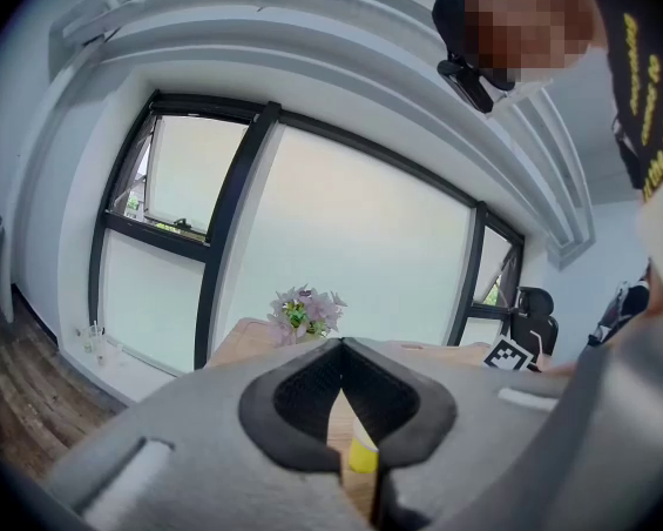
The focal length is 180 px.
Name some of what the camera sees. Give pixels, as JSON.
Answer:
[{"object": "cup", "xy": [360, 458]}]

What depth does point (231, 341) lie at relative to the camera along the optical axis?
426 mm

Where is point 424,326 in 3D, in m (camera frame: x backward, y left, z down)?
(-1.169, -0.669, 0.450)

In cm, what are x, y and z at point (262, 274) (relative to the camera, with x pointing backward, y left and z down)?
(-93.4, 37.4, 4.9)

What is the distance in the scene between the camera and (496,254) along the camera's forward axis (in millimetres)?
1454

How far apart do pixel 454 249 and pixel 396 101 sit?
1.08 meters

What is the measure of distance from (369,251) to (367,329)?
489mm

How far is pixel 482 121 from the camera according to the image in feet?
2.06

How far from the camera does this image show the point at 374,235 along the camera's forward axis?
3.391 ft

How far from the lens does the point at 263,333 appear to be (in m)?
0.53

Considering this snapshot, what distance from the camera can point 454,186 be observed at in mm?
1068

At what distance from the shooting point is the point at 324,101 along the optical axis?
69.3 cm

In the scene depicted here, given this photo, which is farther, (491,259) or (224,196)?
(491,259)

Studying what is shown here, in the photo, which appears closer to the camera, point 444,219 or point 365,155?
point 365,155

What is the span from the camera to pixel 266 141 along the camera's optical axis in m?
0.83

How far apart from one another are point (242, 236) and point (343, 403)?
883 mm

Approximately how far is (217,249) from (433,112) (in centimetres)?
135.9
